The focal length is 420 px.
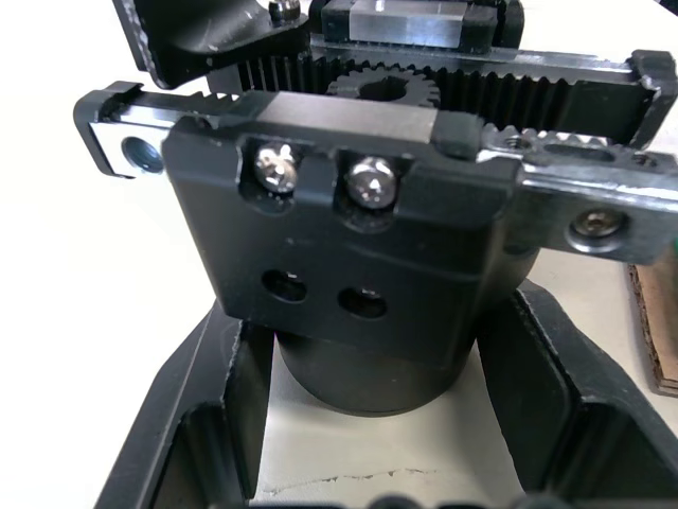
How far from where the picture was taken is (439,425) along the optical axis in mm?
87

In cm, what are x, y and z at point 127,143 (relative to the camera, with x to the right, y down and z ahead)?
(-3.1, -1.6, 6.2)

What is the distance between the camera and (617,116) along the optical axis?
6.1 centimetres

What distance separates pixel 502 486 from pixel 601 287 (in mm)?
60

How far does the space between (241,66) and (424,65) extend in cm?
2.9

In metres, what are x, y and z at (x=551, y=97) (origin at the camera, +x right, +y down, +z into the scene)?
(0.031, -0.023, 0.061)

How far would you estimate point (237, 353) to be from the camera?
0.064m

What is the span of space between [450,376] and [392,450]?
1.9cm

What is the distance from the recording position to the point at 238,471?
6.3 centimetres

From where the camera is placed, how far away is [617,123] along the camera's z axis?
0.201 feet

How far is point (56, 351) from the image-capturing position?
0.100m

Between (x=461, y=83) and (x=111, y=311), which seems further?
(x=111, y=311)

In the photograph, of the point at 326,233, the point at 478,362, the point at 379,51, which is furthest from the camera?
the point at 478,362

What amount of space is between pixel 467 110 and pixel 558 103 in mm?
13

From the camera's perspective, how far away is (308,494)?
3.14 inches

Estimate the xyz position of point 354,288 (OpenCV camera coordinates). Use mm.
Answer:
(2, 5, 52)

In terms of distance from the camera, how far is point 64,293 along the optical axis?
0.111 metres

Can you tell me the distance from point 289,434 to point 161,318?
0.145 feet

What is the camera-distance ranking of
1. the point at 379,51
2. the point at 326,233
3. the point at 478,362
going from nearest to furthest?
the point at 326,233 < the point at 379,51 < the point at 478,362

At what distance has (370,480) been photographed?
0.081 metres

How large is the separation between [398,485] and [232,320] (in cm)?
4.6

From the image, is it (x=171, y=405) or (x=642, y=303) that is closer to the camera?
(x=171, y=405)

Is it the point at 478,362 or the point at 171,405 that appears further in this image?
the point at 478,362
